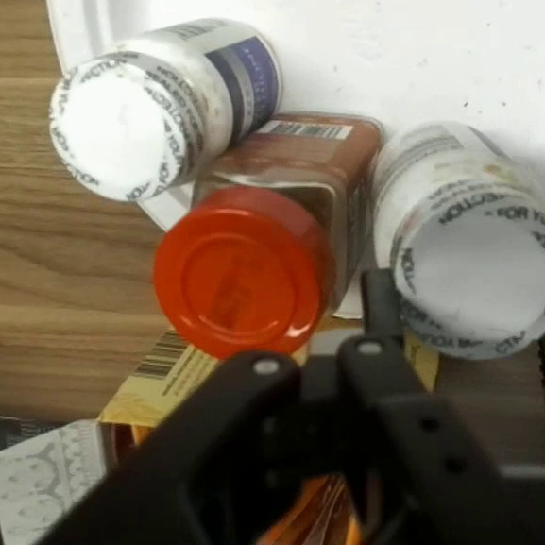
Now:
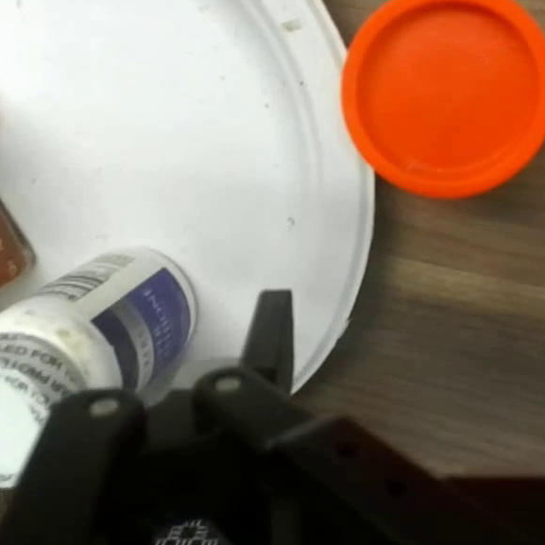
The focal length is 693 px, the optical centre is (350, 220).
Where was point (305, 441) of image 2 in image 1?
on the gripper
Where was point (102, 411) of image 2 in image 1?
on the gripper
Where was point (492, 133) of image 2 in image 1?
out of view
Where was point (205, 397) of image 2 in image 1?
on the gripper
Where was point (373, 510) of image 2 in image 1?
on the gripper
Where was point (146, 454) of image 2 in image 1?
on the gripper
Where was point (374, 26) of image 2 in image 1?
out of view
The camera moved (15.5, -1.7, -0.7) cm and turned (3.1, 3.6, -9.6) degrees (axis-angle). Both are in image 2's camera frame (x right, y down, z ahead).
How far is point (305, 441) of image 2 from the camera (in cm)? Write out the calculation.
Match in image 1: it moves with the camera, so can't triangulate
Estimated depth ≈ 9.3 cm
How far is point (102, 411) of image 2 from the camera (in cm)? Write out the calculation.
Match in image 1: it moves with the camera, so can't triangulate
Estimated depth ≈ 10.5 cm
